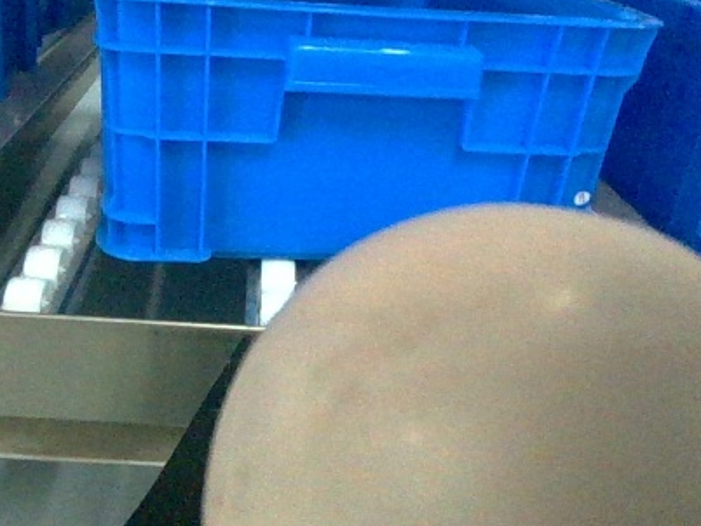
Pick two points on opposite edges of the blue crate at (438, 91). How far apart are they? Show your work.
Actual size ≈ 29.8 cm
Edges: (103, 91), (625, 91)
Size in the image = 625 − 103 = 522 px
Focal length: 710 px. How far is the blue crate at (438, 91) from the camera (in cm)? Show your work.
Depth = focal length × actual size / size in the image = 710 × 29.8 / 522 = 40.5 cm
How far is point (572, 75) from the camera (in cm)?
39.7
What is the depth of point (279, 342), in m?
0.090
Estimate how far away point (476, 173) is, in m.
0.419
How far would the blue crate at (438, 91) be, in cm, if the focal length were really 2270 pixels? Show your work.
Depth = focal length × actual size / size in the image = 2270 × 29.8 / 522 = 129.6 cm
